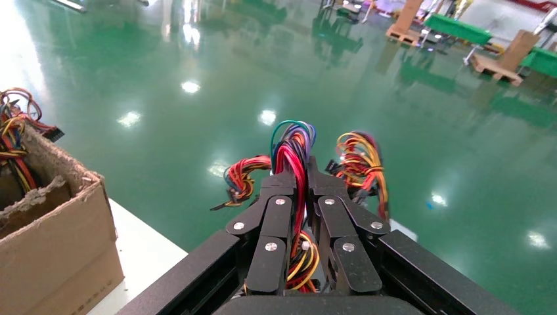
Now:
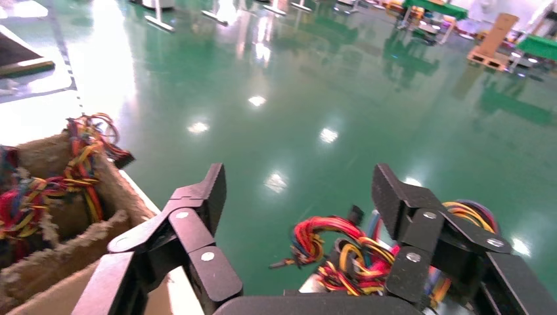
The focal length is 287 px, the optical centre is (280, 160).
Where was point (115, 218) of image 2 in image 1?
[53, 184]
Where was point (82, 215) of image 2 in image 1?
[13, 190]
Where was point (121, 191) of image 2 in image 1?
[55, 159]
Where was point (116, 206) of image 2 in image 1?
[50, 175]
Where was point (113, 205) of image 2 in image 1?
[47, 175]
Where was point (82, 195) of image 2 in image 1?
[10, 168]
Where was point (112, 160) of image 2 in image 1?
[39, 133]
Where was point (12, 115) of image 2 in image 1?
out of view
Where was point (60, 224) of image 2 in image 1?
out of view
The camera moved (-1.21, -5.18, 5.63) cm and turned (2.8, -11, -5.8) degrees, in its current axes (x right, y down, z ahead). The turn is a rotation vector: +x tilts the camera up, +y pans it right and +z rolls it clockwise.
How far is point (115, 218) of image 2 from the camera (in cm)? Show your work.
In image 1: (53, 184)
Lens distortion: small
With the camera's turn undone = (53, 184) rotated by (-2.8, 11, 5.8) degrees = (129, 177)
Shift in y = 177 - 218 = -41 px
Pixels from centre = 177 - 160 = 17 px
Depth = (focal length · move down - pixels from centre · move ahead) / shift = (287 · (-5.18) - 17 · 5.63) / (-41) = (-1486.66 - 95.71) / (-41) = -1582.37 / (-41) = 38.6 cm
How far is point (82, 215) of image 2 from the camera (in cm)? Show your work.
In image 1: (13, 190)
Lens distortion: small
With the camera's turn undone = (13, 190) rotated by (-2.8, 11, 5.8) degrees = (98, 178)
Shift in y = 178 - 215 = -37 px
Pixels from centre = 178 - 160 = 18 px
Depth = (focal length · move down - pixels from centre · move ahead) / shift = (287 · (-5.18) - 18 · 5.63) / (-37) = (-1486.66 - 101.34) / (-37) = -1588 / (-37) = 42.9 cm
